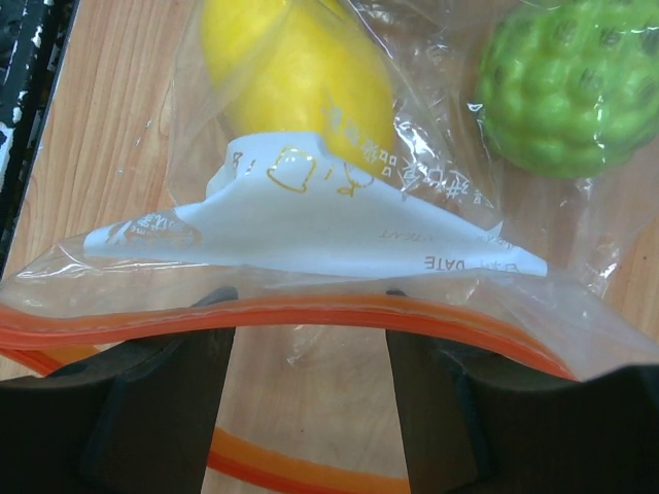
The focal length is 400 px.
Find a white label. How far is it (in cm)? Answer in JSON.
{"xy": [286, 206], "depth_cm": 10.4}
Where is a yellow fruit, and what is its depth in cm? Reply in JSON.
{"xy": [296, 67], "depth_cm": 13.8}
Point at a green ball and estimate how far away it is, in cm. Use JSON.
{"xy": [566, 102], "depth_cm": 15.0}
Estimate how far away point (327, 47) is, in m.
0.143
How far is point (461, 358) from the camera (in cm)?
8.1
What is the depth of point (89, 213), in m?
0.192
